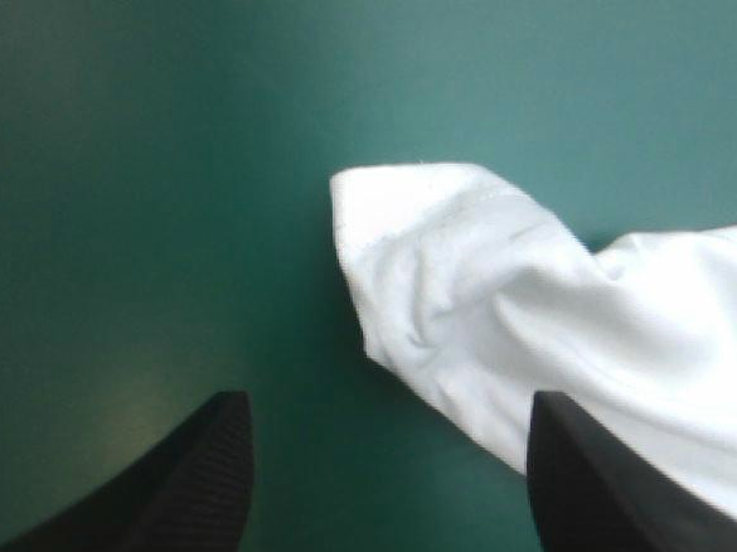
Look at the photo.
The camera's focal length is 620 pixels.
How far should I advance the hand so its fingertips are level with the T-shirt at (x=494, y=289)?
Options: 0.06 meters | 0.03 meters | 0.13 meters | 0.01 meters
0.06 meters

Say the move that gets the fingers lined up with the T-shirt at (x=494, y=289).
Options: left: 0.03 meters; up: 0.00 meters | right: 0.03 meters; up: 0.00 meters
right: 0.03 meters; up: 0.00 meters

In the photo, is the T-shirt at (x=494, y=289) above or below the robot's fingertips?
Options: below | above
above

